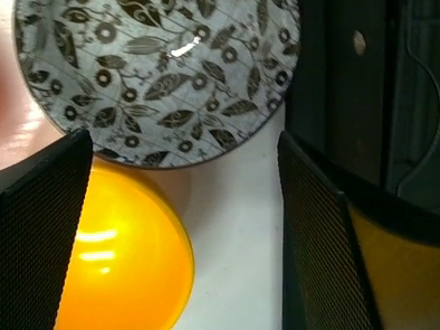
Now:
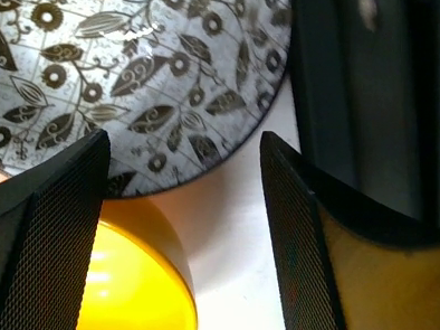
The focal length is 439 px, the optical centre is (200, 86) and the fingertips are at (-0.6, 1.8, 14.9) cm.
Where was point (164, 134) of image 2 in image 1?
[188, 129]
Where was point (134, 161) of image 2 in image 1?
[166, 145]
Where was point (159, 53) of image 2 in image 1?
[184, 72]
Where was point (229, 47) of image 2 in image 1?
[241, 71]
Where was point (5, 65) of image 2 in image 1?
[72, 62]
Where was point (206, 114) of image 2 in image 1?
[223, 116]
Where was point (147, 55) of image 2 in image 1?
[175, 72]
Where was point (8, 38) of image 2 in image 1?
[76, 43]
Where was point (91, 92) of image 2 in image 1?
[128, 94]
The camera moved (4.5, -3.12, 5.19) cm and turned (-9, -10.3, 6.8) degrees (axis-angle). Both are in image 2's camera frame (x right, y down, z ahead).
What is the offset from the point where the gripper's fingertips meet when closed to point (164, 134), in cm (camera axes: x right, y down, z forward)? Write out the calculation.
In image 1: (188, 129)
Lens distortion: small
Corrected for the turn = (188, 129) rotated by (9, 10.3, -6.8) degrees = (268, 56)
Disparity in x = 268 - 164 = 104 px
Pixels from centre = 268 - 200 = 68 px
Depth = (focal length * move right - pixels from centre * move ahead) / disparity = (439 * 4.5 - 68 * 5.19) / 104 = (1975.5 - 352.92) / 104 = 1622.58 / 104 = 15.6 cm
Right of the camera = (x - centre x) * depth / focal length = (164 - 200) * 15.6 / 439 = -1.3 cm
Down from the camera = (y - centre y) * depth / focal length = (134 - 86) * 15.6 / 439 = 1.7 cm
From the fingertips = (right, down, depth) - fingertips = (-1.3, 1.7, 15.6) - (-0.6, 1.8, 14.9) = (-0.7, -0.1, 0.7) cm
Would the fingertips close on that exact spot? maybe
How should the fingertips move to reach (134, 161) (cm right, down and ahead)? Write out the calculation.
In image 1: (166, 145)
Lens distortion: small
Corrected for the turn = (166, 145) rotated by (9, 10.3, -6.8) degrees = (248, 75)
Disparity in x = 248 - 134 = 114 px
Pixels from centre = 248 - 200 = 48 px
Depth = (focal length * move right - pixels from centre * move ahead) / disparity = (439 * 4.5 - 48 * 5.19) / 114 = (1975.5 - 249.12) / 114 = 1726.38 / 114 = 15.1 cm
Right of the camera = (x - centre x) * depth / focal length = (134 - 200) * 15.1 / 439 = -2.3 cm
Down from the camera = (y - centre y) * depth / focal length = (161 - 86) * 15.1 / 439 = 2.6 cm
From the fingertips = (right, down, depth) - fingertips = (-2.3, 2.6, 15.1) - (-0.6, 1.8, 14.9) = (-1.7, 0.8, 0.2) cm
Would the fingertips close on that exact spot? yes
